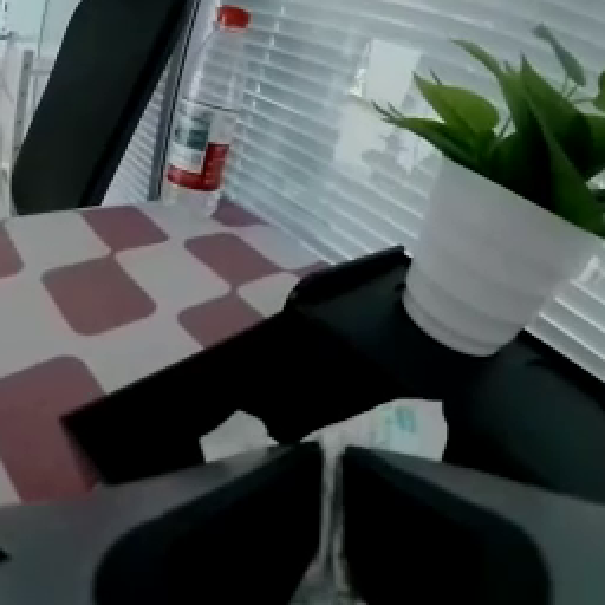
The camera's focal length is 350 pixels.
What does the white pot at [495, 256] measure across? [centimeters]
Somewhere near 8.1 cm.
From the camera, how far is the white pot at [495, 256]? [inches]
Around 6.8 in.
